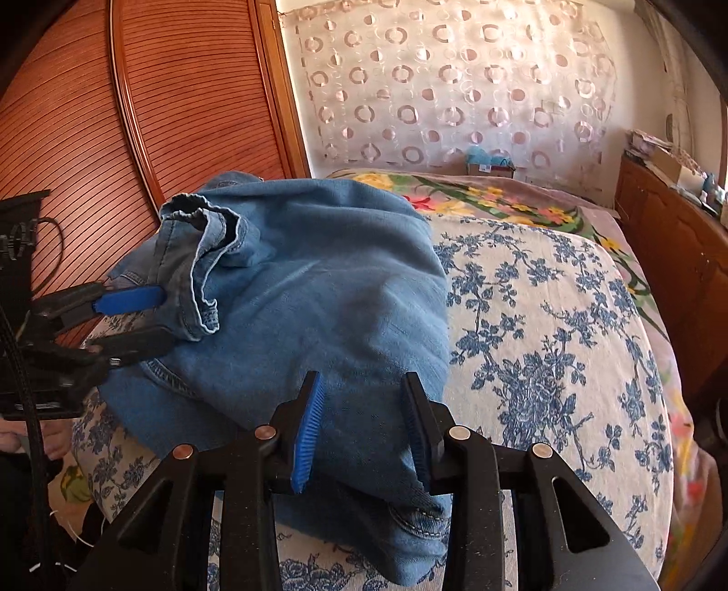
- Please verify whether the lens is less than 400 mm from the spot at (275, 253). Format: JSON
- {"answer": true}
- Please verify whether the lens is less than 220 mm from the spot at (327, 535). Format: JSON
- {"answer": true}
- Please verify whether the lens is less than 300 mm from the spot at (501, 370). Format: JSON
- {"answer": true}
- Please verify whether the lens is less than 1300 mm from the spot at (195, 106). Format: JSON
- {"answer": true}
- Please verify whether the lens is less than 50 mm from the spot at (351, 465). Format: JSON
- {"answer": false}
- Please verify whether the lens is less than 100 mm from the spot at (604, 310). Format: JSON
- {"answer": false}
